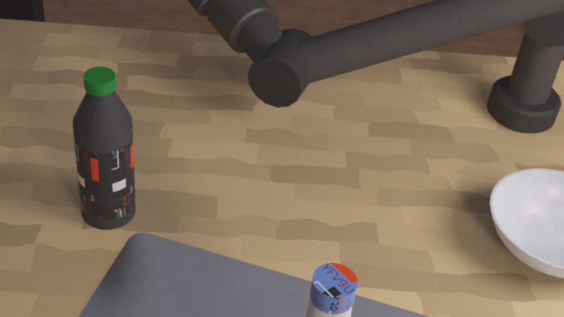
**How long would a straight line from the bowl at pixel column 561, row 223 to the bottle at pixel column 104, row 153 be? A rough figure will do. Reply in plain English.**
Looks like 514mm.

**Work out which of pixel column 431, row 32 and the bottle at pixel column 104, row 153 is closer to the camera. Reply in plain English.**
The bottle at pixel column 104, row 153, it seems.

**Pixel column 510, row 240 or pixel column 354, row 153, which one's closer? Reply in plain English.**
Pixel column 510, row 240 sits closer.

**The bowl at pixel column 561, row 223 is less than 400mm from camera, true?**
nope

